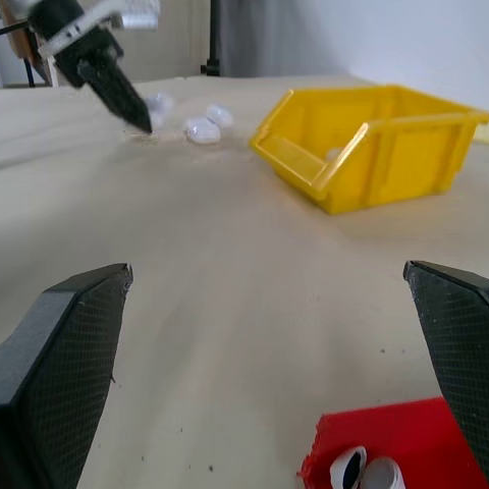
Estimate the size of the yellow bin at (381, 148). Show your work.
Actual size ≈ 19.8 cm
Endpoints: (260, 154), (469, 144)
Size in pixels = sqrt((469 - 260)^2 + (154 - 144)^2) = 209 px
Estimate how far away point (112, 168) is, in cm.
42.0
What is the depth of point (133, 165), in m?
0.428
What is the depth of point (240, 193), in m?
0.389
